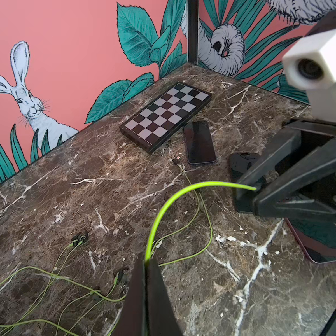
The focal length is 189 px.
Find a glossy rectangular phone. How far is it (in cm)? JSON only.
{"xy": [199, 142], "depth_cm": 52.3}
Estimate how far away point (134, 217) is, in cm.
43.6
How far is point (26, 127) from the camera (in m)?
0.59
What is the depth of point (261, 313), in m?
0.30
